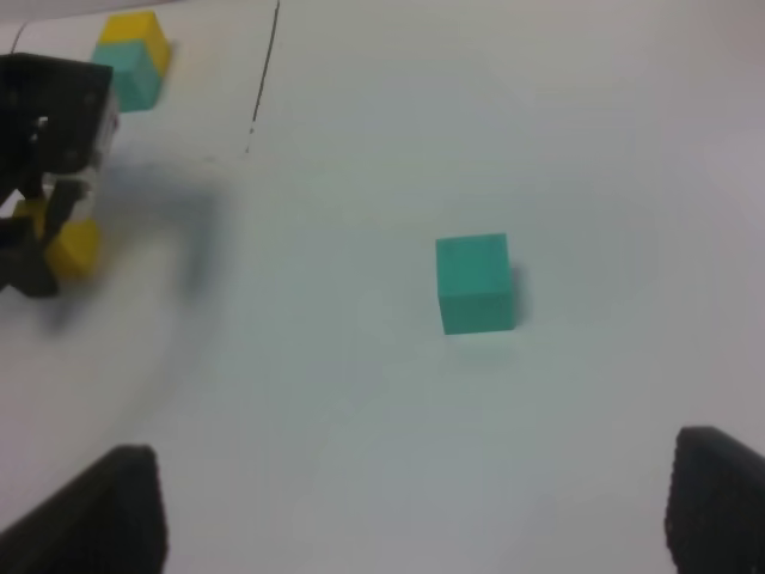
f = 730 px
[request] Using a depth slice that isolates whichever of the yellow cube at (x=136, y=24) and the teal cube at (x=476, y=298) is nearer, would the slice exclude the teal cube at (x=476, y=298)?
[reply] No.
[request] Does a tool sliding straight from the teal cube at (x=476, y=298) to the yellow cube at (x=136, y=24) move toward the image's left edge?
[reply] Yes.
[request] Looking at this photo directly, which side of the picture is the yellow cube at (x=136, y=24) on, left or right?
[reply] Left.
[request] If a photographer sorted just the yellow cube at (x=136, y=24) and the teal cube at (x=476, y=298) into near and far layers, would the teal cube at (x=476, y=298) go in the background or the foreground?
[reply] The foreground.
